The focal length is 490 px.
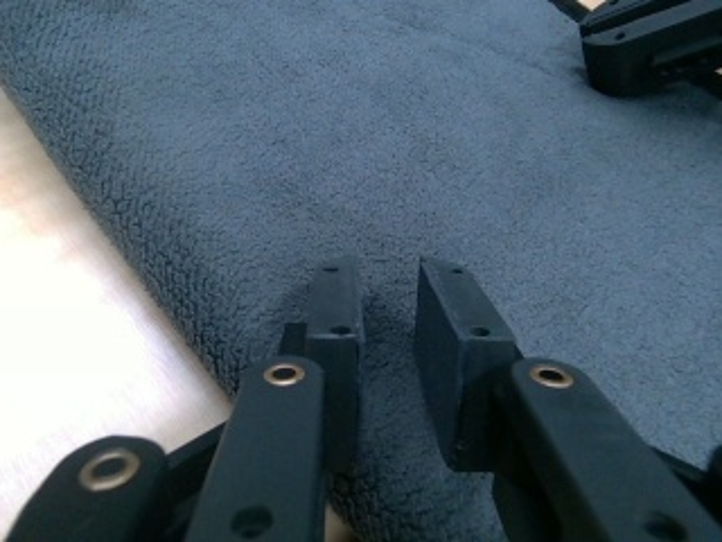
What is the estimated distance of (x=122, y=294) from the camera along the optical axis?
0.355 ft

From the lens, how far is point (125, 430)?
0.322ft

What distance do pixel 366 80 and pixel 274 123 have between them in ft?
0.12

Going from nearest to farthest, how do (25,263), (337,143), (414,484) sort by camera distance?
(414,484), (25,263), (337,143)

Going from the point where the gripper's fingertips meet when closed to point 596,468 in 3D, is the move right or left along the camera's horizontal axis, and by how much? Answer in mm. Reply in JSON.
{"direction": "right", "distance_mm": 21}

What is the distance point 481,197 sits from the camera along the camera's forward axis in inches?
5.29

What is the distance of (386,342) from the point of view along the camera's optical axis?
9.9 centimetres

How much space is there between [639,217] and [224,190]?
0.397 feet

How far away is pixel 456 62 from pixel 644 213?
0.08 meters

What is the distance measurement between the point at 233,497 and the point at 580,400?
45mm

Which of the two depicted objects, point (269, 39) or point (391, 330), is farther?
point (269, 39)

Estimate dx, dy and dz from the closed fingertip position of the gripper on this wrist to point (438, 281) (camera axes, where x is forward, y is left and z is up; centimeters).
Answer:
(-2.5, -0.9, 0.6)

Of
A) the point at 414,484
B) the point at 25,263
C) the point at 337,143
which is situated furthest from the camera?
the point at 337,143

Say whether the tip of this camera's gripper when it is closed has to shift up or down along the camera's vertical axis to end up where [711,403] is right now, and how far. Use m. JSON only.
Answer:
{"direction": "down", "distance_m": 0.020}

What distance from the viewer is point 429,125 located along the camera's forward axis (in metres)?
0.15

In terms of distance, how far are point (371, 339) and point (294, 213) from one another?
0.04 metres

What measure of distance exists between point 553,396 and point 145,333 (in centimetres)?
8.4

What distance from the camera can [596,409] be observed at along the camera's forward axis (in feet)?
0.21

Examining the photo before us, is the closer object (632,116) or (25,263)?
(25,263)

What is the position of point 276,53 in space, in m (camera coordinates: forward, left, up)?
(0.157, 0.027, 0.070)

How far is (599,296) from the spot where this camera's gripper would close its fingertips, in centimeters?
5.4

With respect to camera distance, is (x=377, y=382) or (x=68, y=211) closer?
(x=377, y=382)

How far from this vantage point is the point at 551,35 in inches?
7.27

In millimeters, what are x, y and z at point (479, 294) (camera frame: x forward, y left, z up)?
(85, -20, -4)

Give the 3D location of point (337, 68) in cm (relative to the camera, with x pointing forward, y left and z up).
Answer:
(15.4, 0.8, 6.4)

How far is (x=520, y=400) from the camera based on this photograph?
0.07 meters

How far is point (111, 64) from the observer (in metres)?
0.13
